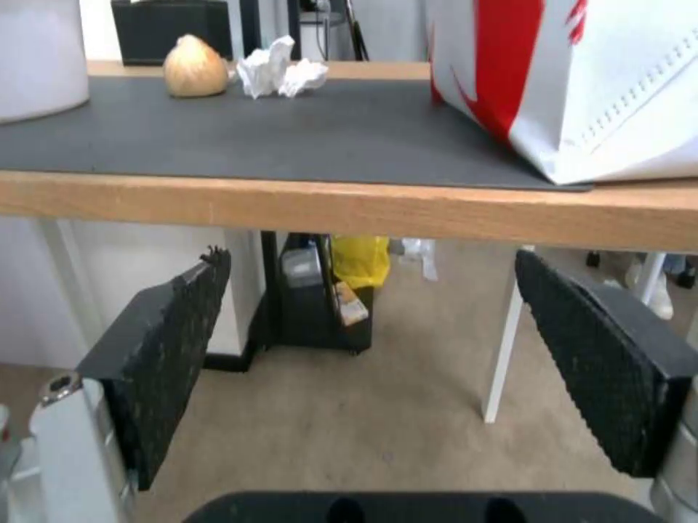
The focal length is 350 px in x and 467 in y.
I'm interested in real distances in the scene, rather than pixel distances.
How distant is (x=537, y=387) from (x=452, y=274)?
1.812 ft

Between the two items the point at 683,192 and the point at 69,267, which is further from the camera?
the point at 69,267

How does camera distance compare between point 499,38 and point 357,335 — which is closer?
point 499,38

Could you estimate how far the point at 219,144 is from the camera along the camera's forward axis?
311 millimetres

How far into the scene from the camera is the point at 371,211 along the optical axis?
23.0 cm

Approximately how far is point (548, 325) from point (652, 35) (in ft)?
0.624

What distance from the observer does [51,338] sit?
1.218 m

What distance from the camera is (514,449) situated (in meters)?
1.002

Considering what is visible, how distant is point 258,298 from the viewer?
52.93 inches

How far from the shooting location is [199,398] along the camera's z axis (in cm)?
112.3

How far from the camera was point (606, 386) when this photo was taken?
0.272 ft

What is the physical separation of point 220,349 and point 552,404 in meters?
1.101

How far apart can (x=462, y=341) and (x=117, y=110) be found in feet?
3.903

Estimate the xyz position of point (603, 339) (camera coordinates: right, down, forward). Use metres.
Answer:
(0.061, 0.015, 0.083)

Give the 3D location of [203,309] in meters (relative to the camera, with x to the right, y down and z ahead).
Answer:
(-0.044, 0.012, 0.106)

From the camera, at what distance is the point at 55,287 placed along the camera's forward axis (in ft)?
3.715

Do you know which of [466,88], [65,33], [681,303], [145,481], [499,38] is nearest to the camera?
[145,481]

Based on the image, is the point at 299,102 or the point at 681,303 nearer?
the point at 299,102

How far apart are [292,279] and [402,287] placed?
18.74 inches

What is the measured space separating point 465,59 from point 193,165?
0.235 metres

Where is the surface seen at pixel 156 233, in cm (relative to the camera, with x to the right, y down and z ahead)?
(-58.8, -5.7, 107.6)

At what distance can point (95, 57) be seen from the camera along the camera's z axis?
0.920 meters

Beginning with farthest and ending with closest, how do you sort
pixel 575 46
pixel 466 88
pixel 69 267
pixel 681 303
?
pixel 681 303 > pixel 69 267 > pixel 466 88 > pixel 575 46
